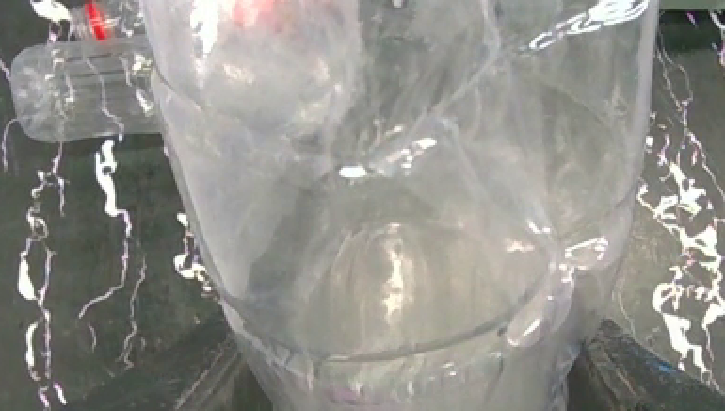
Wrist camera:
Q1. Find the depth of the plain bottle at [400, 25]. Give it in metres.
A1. 0.079 m

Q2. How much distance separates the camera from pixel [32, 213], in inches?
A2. 21.7 in

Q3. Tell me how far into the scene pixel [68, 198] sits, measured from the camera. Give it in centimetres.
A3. 55.5 cm

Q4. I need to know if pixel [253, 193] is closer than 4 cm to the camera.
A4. No

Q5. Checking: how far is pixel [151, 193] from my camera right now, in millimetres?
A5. 558 mm

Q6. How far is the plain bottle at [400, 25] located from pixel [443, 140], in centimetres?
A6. 1.2 cm

